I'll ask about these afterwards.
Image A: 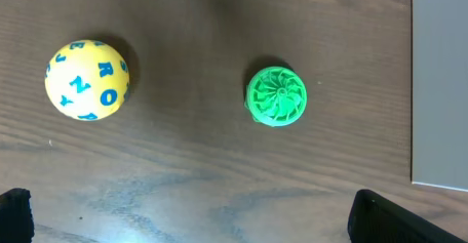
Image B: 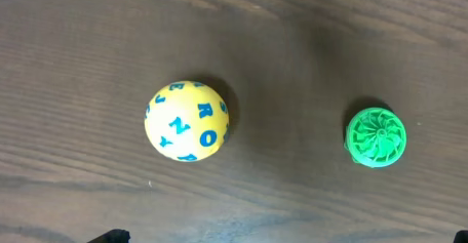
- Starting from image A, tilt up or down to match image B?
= up
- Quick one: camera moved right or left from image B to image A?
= right
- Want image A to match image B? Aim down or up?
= up
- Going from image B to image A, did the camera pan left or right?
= right
